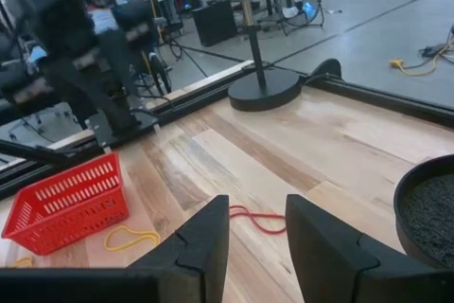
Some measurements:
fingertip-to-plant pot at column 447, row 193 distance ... 18.4 centimetres
